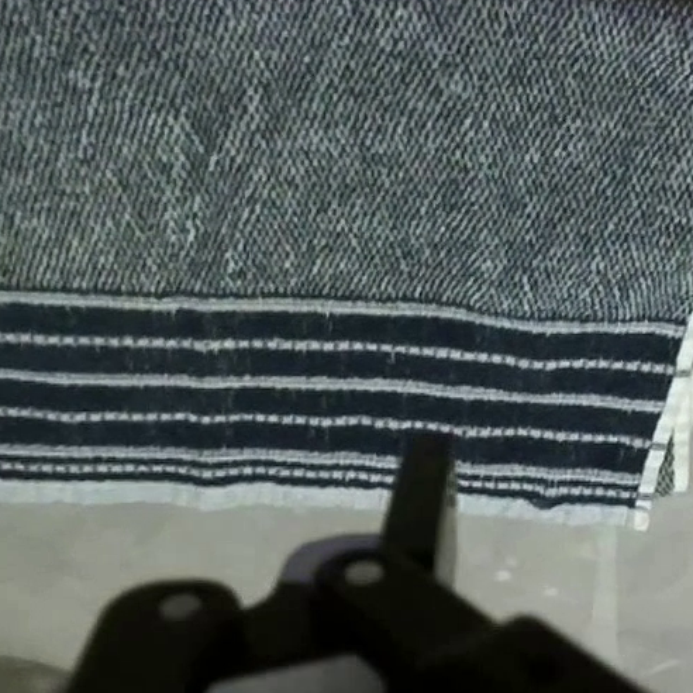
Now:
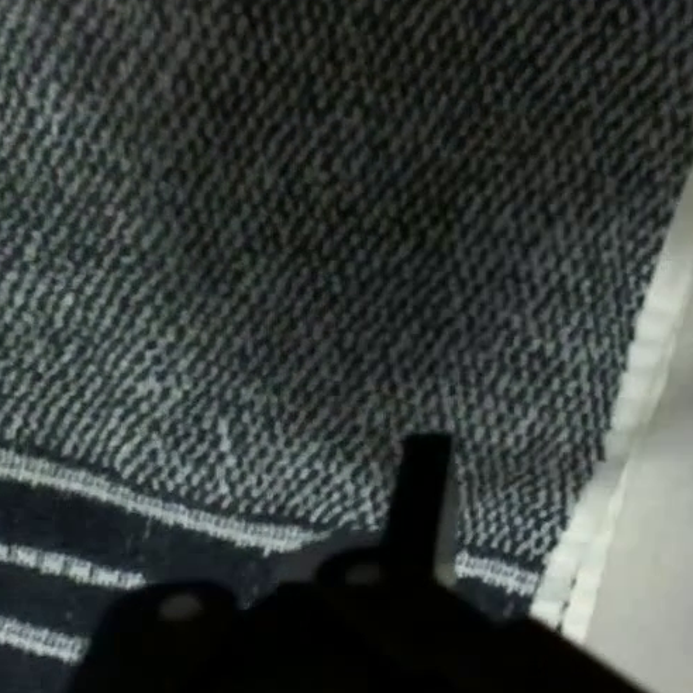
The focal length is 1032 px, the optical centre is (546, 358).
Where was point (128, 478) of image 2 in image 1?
[478, 308]
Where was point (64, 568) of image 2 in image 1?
[448, 354]
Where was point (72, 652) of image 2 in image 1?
[455, 393]
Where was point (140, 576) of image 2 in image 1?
[486, 353]
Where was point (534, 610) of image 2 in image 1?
[685, 345]
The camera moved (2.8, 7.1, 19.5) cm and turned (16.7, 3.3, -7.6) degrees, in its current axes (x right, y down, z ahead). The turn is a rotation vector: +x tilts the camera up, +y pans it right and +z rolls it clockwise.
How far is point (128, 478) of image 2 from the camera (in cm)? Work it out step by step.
Match in image 1: (478, 308)
Lens distortion: small
Corrected for the turn = (478, 308) rotated by (-16.7, -3.3, 7.6) degrees = (402, 601)
Parallax in x = 402 - 128 = 274 px
Pixels from centre = 402 - 546 = -144 px
Depth = (focal length · move right - pixels from centre · move ahead) / parallax = (1032 · 2.8 - (-144) · 19.5) / 274 = (2889.6 - (-2808)) / 274 = 5697.6 / 274 = 20.8 cm
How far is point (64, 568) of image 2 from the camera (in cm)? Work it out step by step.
Match in image 1: (448, 354)
Lens distortion: small
Corrected for the turn = (448, 354) rotated by (-16.7, -3.3, 7.6) degrees = (363, 646)
Parallax in x = 363 - 64 = 299 px
Pixels from centre = 363 - 546 = -183 px
Depth = (focal length · move right - pixels from centre · move ahead) / parallax = (1032 · 2.8 - (-183) · 19.5) / 299 = (2889.6 - (-3568.5)) / 299 = 6458.1 / 299 = 21.6 cm
